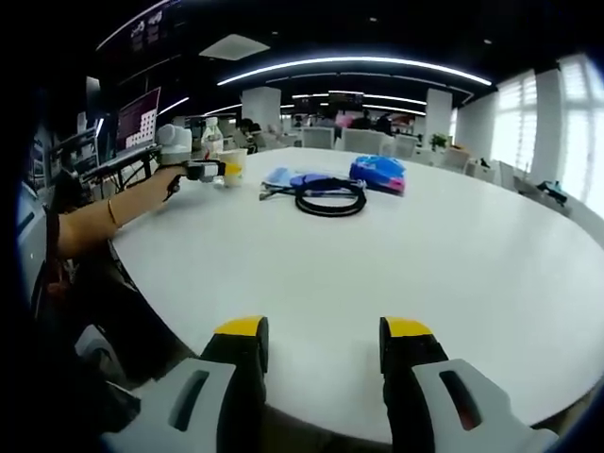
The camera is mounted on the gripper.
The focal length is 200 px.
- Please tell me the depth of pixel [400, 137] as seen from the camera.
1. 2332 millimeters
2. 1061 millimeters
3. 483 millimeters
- 1
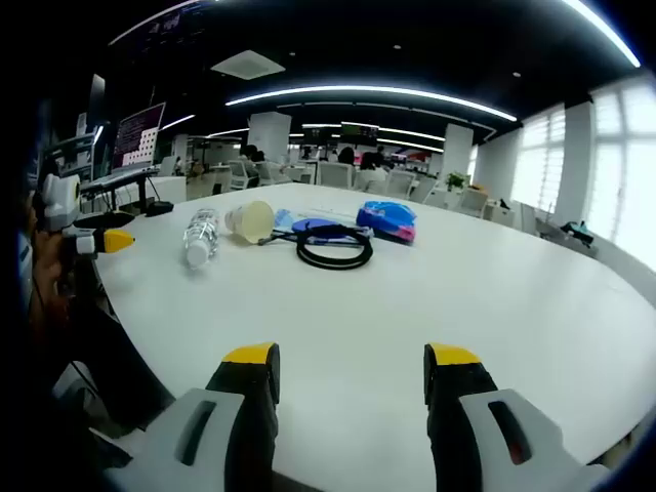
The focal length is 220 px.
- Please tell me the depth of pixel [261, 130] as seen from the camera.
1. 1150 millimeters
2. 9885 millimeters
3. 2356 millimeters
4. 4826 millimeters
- 4
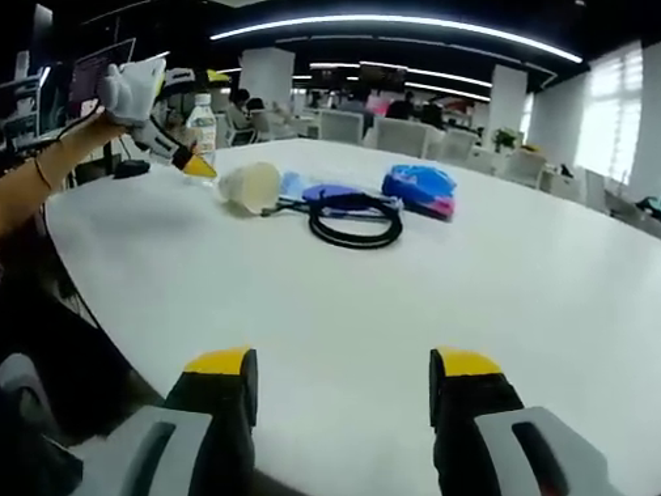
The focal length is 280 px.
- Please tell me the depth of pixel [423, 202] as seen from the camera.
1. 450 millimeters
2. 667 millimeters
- 1
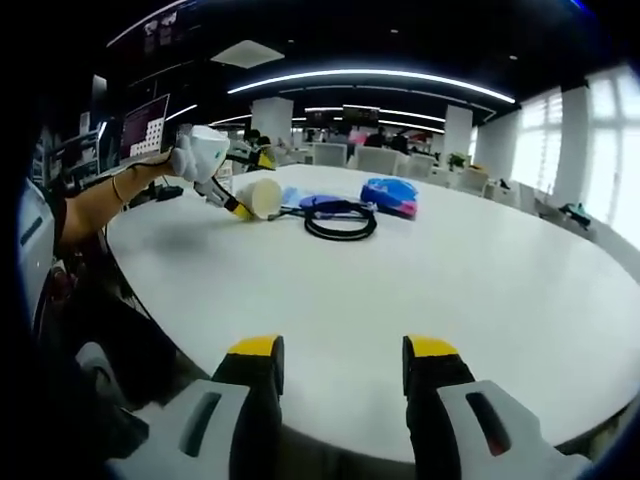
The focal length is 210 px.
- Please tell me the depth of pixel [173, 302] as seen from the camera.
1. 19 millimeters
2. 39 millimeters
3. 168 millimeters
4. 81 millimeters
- 3
